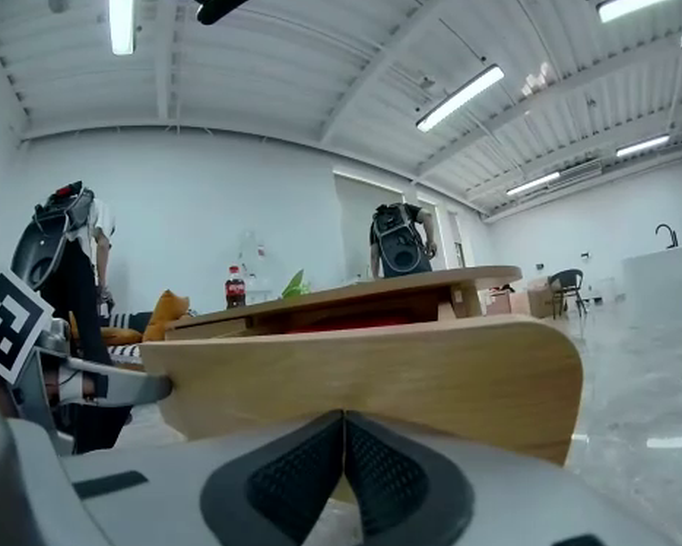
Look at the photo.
Question: Need to know the nearer one: the panel at (x=383, y=374) or pixel (x=216, y=190).
Answer: panel at (x=383, y=374)

Question: Need to know the nearer one: pixel (x=178, y=330) or pixel (x=447, y=148).
Answer: pixel (x=178, y=330)

Question: Need to know the nearer one: pixel (x=384, y=405) or pixel (x=468, y=113).
Answer: pixel (x=384, y=405)

Question: Need to know the nearer one: pixel (x=478, y=371) or pixel (x=437, y=118).
Answer: pixel (x=478, y=371)

Question: Could you tell me how far apart pixel (x=216, y=190) and pixel (x=478, y=371) really are in cm? Number only.
Answer: 264

